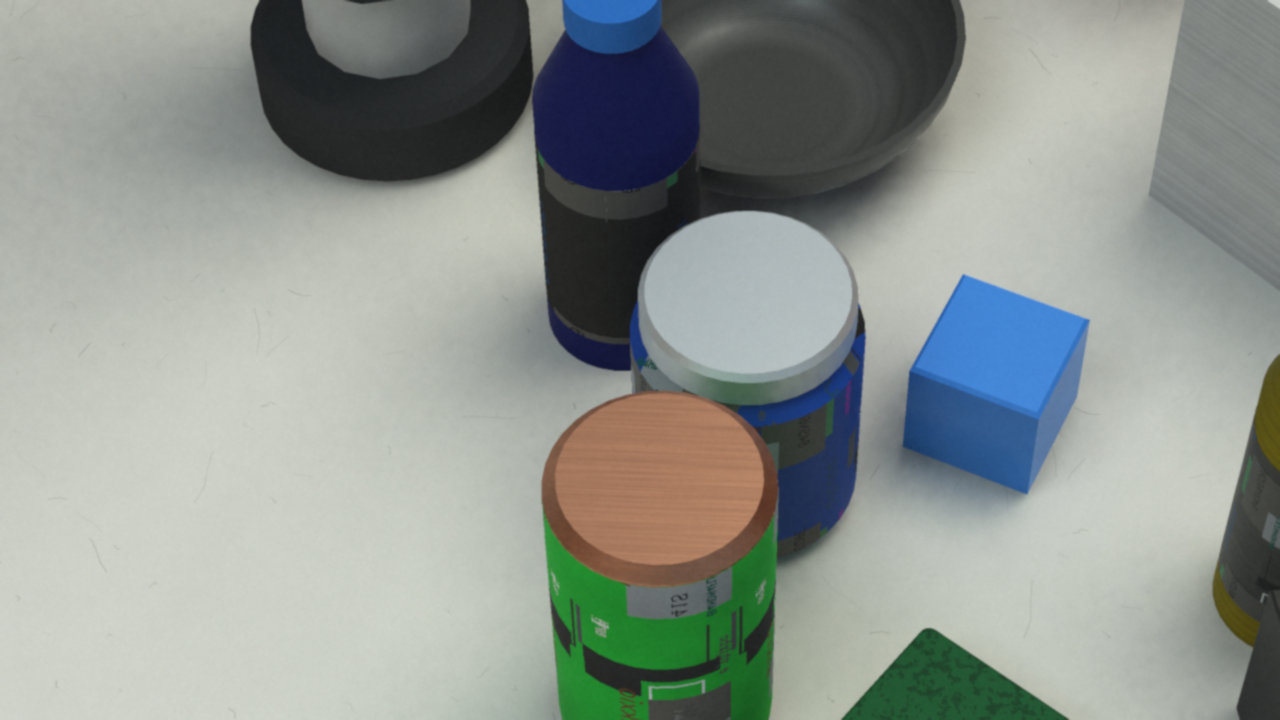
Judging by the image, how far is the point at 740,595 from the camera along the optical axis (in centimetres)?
79.4

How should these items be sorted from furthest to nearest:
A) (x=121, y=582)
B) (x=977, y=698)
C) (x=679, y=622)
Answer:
(x=121, y=582)
(x=977, y=698)
(x=679, y=622)

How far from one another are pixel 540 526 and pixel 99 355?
0.169 metres

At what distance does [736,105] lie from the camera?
1.033m

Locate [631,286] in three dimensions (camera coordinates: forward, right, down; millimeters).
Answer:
(930, -3, -24)

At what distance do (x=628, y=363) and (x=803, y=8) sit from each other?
17.3 cm

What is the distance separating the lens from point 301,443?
95.1 cm

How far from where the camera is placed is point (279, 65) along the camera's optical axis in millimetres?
1008

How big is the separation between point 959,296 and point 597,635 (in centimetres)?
19.5

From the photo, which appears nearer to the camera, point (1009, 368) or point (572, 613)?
point (572, 613)

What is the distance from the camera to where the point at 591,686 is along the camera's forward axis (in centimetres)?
83.1

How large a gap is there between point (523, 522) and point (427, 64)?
0.178 meters

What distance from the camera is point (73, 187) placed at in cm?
102.2

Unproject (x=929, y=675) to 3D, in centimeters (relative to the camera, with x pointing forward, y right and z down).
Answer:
(86.0, 8.7, 9.5)

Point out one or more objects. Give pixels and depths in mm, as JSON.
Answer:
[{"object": "bowl", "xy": [813, 86], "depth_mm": 1038}, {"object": "jar", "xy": [763, 349], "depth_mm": 846}]

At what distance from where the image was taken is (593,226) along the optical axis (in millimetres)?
908

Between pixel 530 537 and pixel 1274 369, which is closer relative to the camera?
pixel 1274 369

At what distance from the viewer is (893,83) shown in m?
1.031
